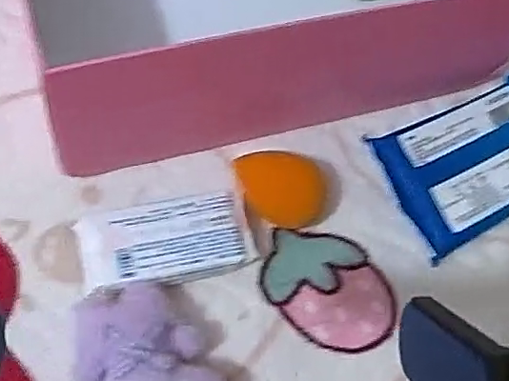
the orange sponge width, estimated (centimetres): 4.4
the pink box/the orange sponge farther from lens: orange sponge
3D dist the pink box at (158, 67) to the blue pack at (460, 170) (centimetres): 19.3
